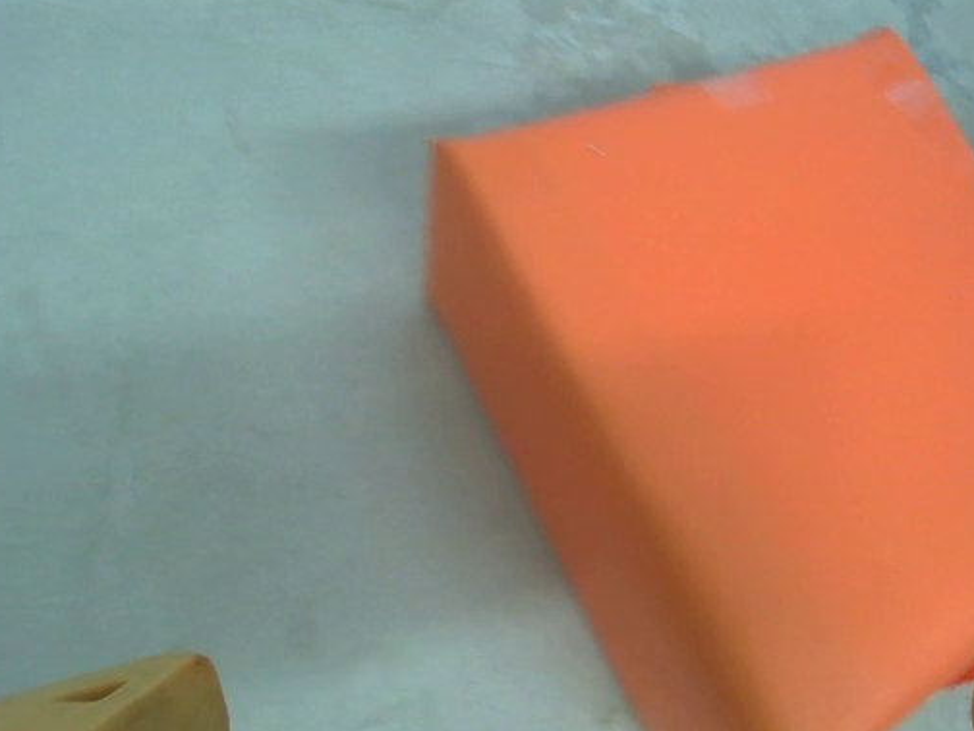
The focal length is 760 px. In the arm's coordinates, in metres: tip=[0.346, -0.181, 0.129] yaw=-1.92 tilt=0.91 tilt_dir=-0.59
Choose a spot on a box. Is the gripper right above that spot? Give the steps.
Box: pixel (806, 409)
Going straight down, the gripper lands at: (461, 706)
Error right in the image ≈ 0.060 m
Error up in the image ≈ 0.058 m
Image right, in the arm's axes = (cos(yaw), sin(yaw)) = (cos(-1.92), sin(-1.92)) = (-0.342, -0.940)
Image up, in the arm's axes = (-sin(yaw), cos(yaw)) = (0.940, -0.342)
Move = error right × image right + error up × image up = 0.060 × (-0.342, -0.940) + 0.058 × (0.940, -0.342) = (0.034, -0.076) m
Goal = tip + move = (0.346, -0.181) + (0.034, -0.076) = (0.380, -0.257) m
Length of the move = √(0.034² + (-0.076)²) = 0.083 m
Lined up (within 0.02 m)? 0.083 ≥ 0.02, so no
